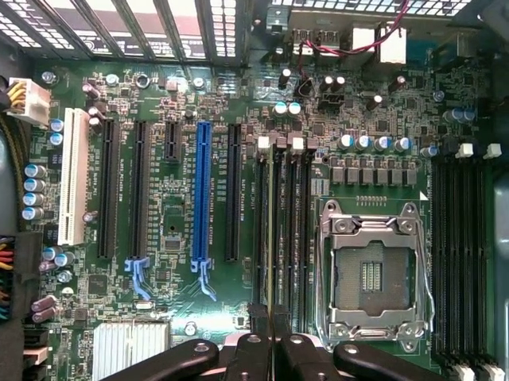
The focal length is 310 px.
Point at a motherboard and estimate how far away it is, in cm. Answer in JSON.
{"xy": [215, 192], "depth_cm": 21.2}
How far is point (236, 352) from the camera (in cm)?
10.0
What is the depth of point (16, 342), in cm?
17.3
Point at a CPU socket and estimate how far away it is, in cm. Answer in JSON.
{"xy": [374, 294], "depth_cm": 21.2}
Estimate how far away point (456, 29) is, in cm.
20.0
